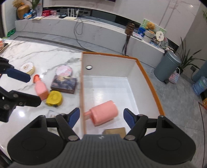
the marble table located at (38, 54) range from camera (inches) ... 16.7
the dark patterned box located at (64, 84) depth estimate (inches) ... 12.8
est. distance the grey bin located at (168, 67) to the yellow tape measure located at (54, 97) (inches) ... 50.3
camera-nearest of the grey bin located at (168, 67) and the round pink tin located at (64, 70) ... round pink tin
point (175, 49) camera distance (inches) ... 46.6
viewer distance to the yellow tape measure located at (54, 97) (inches) ... 11.3
the pink bottle located at (103, 114) depth (from camera) (inches) ... 10.1
farther item, point (174, 84) vs point (67, 54) ... point (174, 84)
